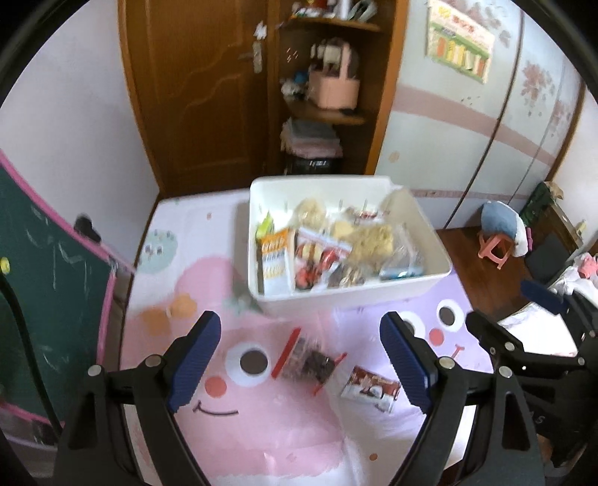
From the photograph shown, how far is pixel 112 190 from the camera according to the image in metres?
0.871

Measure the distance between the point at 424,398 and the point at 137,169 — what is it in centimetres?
159.9

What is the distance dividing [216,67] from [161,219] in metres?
1.070

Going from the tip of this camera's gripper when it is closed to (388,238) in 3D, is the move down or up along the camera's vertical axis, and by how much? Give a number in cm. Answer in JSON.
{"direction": "up", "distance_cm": 5.8}

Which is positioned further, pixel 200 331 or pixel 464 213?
pixel 464 213

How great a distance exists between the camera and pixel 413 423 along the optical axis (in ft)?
0.789

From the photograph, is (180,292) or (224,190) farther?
(224,190)

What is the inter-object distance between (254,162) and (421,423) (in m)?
1.616

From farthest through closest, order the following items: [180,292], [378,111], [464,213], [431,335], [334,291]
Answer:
[464,213]
[378,111]
[180,292]
[431,335]
[334,291]

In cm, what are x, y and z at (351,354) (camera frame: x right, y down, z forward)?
(8.2, 15.2, 31.4)

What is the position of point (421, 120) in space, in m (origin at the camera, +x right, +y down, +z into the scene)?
(0.525, -0.560, 0.748)

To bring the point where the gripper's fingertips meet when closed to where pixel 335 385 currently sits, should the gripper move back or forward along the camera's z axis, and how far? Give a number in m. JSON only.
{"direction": "forward", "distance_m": 0.155}

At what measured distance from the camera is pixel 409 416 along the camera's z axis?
24.9 cm

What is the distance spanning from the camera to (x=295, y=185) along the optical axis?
0.436 metres

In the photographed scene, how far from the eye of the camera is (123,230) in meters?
0.987

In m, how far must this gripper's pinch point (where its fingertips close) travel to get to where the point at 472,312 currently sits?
0.124

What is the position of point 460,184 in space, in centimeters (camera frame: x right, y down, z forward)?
(97.8, -41.2, 108.0)

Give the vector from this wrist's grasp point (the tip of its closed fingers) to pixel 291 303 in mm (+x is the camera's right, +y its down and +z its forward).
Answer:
(-7, 31, 167)

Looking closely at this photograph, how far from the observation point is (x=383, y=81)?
1.989 feet

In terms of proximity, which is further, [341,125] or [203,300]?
[341,125]

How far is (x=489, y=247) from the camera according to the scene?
3.966 ft

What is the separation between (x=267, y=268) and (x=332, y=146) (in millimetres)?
974

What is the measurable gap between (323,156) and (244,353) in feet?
3.410

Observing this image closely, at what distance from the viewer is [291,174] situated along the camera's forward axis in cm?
122.1

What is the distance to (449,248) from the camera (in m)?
1.333

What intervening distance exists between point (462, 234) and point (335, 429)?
1.735m

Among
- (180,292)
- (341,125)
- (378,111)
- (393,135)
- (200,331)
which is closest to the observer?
(200,331)
